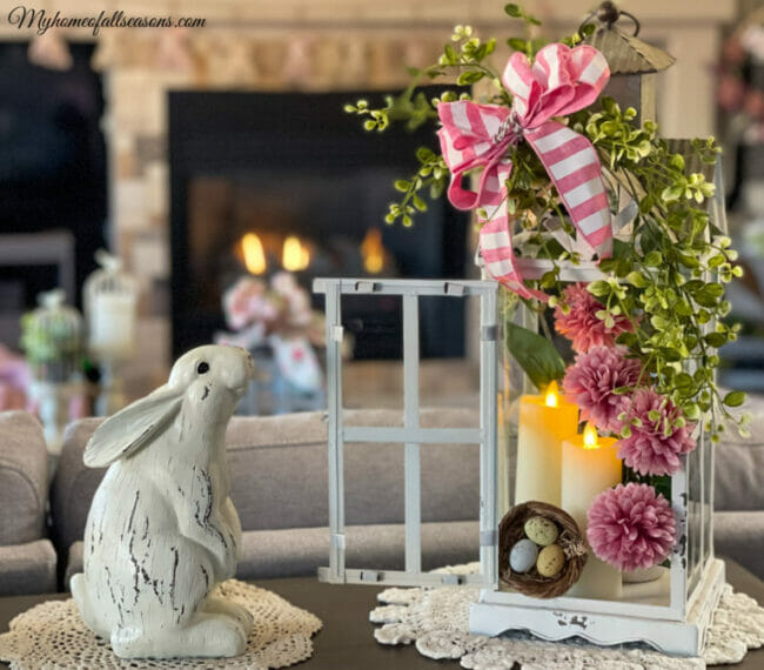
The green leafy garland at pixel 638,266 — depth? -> ~191.9 cm
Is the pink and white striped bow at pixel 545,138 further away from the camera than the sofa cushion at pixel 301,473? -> no
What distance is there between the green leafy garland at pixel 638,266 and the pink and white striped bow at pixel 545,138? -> ~18.0 cm
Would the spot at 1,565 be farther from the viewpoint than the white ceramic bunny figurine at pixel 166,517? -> yes
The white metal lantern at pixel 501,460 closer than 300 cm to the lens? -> yes
